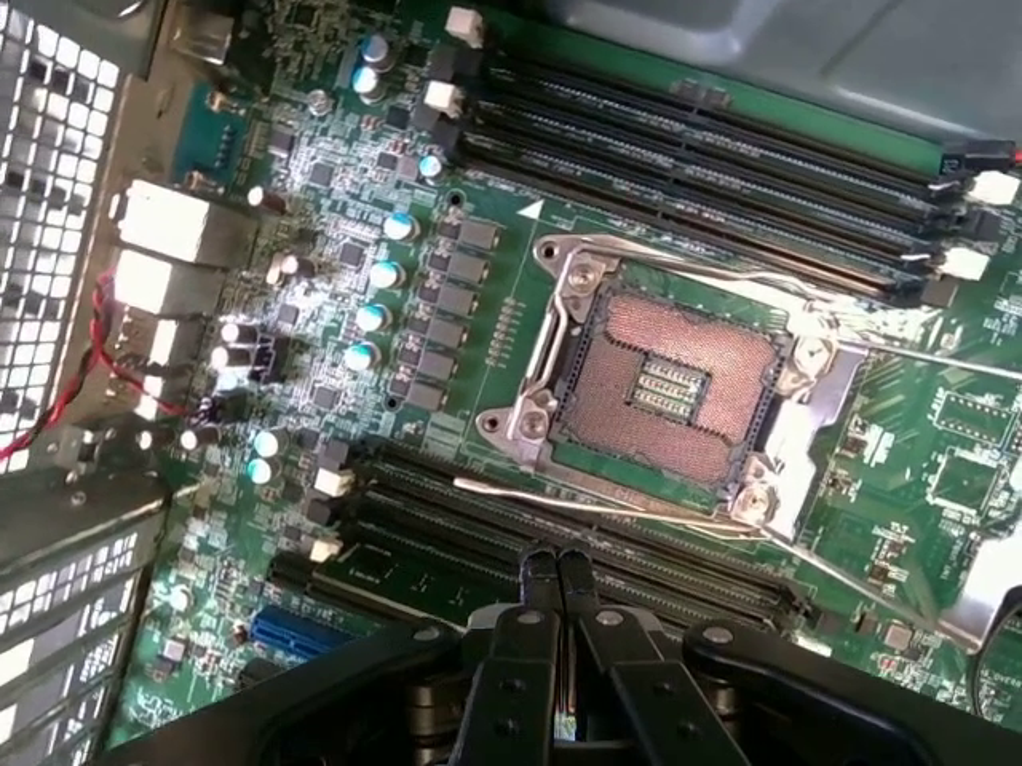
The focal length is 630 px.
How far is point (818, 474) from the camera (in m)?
0.189
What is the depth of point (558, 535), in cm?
19.6
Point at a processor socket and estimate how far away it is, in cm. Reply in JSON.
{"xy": [669, 375], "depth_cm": 18.9}
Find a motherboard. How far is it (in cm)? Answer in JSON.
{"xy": [398, 319], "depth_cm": 19.8}
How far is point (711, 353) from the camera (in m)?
0.187
